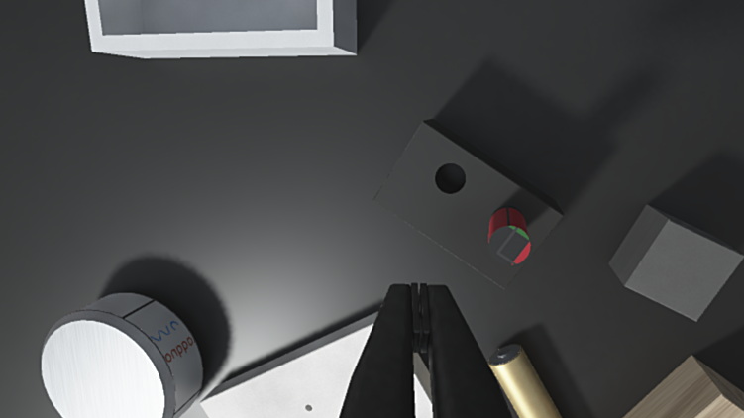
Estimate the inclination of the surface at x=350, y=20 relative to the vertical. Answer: 0 degrees
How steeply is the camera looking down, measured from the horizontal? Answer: 72 degrees
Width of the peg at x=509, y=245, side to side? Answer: 14 millimetres
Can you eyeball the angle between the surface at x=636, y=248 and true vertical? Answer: 0 degrees
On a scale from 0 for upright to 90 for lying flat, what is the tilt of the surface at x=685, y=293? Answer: 90 degrees
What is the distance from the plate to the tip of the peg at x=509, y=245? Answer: 36 millimetres
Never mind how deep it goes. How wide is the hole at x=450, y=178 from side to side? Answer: 13 millimetres
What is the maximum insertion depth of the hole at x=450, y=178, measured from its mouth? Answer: 21 millimetres
